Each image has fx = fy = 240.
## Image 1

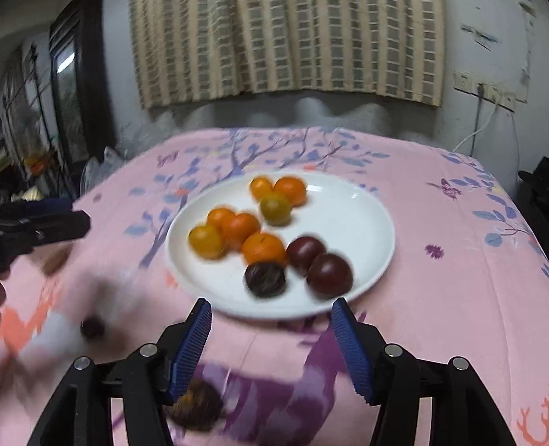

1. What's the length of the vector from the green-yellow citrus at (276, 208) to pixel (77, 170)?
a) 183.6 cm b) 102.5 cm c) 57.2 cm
a
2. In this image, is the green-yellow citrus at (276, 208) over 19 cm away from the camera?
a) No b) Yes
b
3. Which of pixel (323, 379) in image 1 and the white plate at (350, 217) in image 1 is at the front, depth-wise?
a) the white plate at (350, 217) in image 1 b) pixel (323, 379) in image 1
b
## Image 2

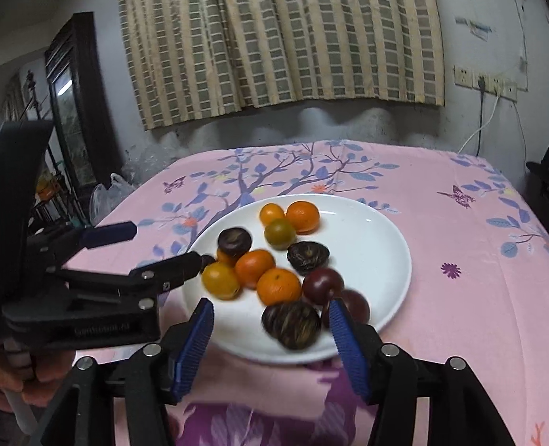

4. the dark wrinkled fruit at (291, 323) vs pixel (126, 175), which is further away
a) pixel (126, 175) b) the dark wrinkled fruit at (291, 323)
a
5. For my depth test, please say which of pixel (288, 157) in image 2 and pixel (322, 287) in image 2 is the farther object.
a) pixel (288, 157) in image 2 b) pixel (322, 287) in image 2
a
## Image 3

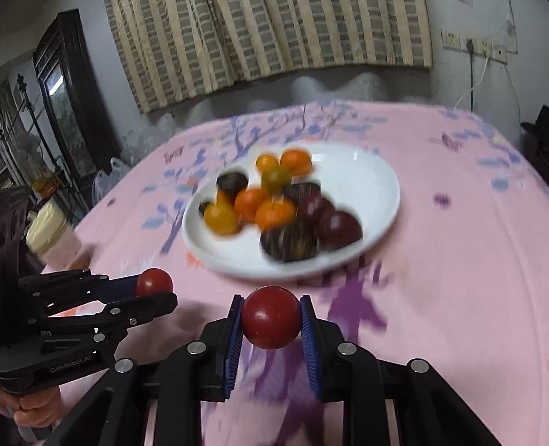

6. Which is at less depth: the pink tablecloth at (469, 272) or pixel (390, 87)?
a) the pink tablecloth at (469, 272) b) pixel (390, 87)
a
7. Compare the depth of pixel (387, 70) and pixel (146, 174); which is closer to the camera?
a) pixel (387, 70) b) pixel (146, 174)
b
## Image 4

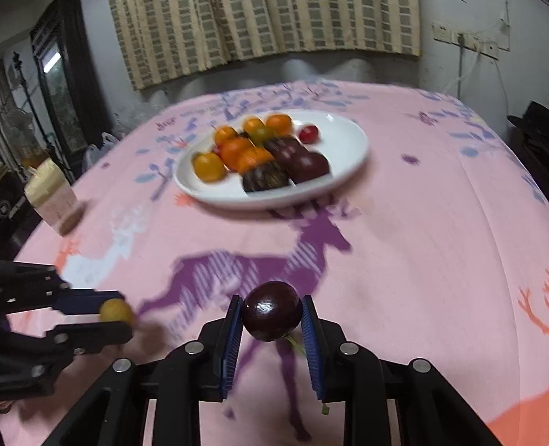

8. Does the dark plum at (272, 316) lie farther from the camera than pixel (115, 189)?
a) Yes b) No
b
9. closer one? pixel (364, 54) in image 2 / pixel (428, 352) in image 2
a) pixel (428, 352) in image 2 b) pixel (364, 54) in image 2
a
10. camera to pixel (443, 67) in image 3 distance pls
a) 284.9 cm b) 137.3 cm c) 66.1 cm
c
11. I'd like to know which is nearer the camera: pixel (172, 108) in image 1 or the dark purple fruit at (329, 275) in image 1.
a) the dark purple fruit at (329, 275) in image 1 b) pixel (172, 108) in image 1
a
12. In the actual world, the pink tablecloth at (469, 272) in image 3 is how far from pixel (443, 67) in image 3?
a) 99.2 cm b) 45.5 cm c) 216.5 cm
a
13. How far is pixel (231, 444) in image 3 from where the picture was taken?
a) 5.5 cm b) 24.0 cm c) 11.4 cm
c
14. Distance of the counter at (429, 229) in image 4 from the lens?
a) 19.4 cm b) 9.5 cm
a
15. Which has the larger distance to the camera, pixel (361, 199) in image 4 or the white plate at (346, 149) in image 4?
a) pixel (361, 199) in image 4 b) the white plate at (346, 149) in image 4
b
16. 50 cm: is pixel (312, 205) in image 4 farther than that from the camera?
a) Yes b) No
b
